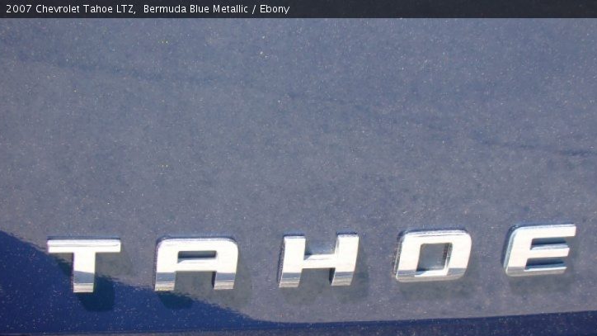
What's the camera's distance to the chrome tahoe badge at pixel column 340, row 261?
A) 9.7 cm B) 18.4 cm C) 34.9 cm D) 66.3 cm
D) 66.3 cm

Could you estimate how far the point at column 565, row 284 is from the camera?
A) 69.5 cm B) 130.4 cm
A) 69.5 cm

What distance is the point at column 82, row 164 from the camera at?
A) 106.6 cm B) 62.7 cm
B) 62.7 cm

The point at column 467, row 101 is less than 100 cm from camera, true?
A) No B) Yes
B) Yes

